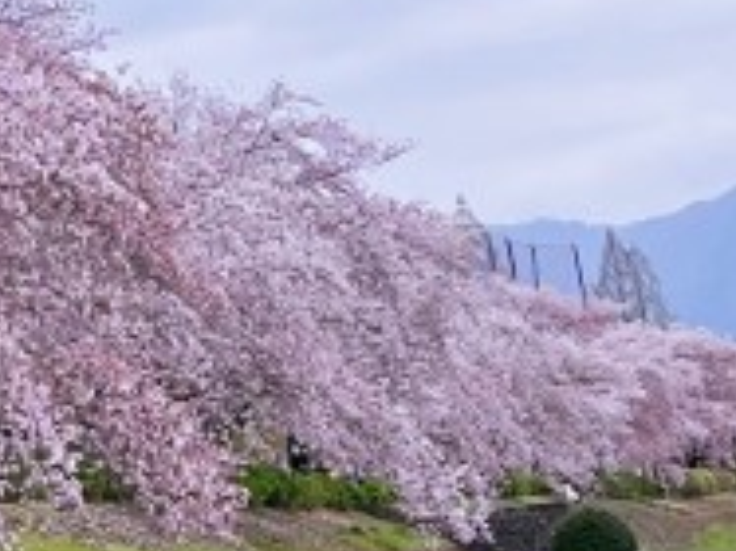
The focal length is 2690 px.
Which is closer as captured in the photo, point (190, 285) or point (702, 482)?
point (190, 285)

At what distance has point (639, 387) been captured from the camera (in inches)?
2527

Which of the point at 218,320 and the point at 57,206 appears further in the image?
the point at 218,320

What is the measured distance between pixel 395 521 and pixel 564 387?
1385 cm

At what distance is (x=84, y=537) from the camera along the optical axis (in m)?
26.9

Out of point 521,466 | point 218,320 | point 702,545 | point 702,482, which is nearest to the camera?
point 218,320

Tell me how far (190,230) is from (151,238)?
444 cm

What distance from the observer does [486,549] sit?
193ft

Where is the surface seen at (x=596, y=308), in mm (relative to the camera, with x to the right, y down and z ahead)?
(6657, 994, 81214)

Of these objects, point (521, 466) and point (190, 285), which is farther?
point (521, 466)

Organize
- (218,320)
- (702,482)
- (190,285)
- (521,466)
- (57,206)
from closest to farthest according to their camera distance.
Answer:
(57,206), (190,285), (218,320), (521,466), (702,482)

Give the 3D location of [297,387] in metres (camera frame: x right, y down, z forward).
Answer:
(-0.89, 1.40, 33.81)

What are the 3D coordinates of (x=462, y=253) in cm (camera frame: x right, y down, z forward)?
(160, -37, 4716)

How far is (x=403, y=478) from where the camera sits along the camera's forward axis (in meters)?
34.7

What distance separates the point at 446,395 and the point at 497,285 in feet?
79.9

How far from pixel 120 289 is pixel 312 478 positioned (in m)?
19.2

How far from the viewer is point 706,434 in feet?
261

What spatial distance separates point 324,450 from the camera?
3441 centimetres

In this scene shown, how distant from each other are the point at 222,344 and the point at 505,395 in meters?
18.0

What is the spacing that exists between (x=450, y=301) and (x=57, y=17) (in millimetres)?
12550

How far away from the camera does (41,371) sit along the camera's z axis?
69.7 ft

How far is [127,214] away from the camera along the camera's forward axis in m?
22.6

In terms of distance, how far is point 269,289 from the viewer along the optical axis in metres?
33.5
